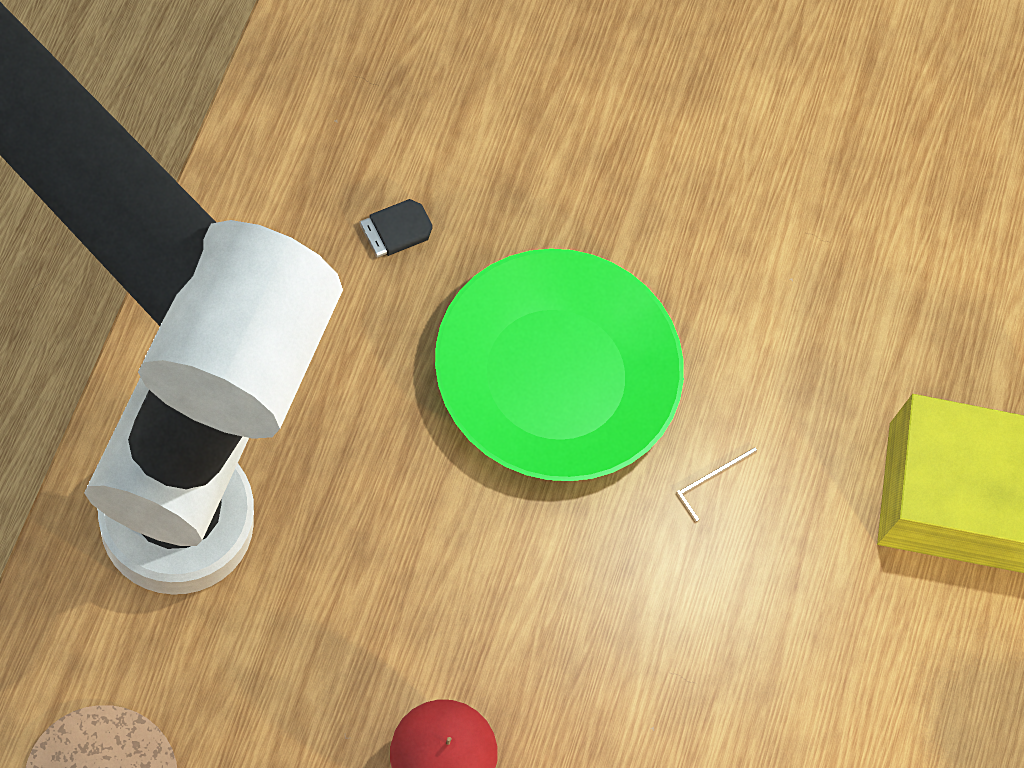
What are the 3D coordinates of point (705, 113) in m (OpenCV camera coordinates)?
(0.138, -0.193, 1.573)

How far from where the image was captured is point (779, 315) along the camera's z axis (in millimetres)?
1521

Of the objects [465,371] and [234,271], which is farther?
[465,371]

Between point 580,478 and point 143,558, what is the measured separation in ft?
0.933

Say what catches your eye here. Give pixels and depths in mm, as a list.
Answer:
- plate (559,364): 1484 mm
- plug (397,228): 1501 mm

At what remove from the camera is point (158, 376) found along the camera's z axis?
1.066 meters

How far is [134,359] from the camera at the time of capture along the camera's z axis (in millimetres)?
1456

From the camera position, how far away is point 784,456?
148.2 cm

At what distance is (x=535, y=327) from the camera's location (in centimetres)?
149.2

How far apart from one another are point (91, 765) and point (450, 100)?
20.64 inches

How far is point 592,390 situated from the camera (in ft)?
4.856

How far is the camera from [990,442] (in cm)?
144.0

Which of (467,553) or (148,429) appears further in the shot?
(467,553)

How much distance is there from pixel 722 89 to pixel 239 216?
1.178 ft

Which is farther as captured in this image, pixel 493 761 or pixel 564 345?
pixel 564 345

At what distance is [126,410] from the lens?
1290 millimetres

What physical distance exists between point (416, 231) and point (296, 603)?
0.271m

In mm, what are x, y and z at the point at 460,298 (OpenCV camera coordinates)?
(-34, -57, 1472)
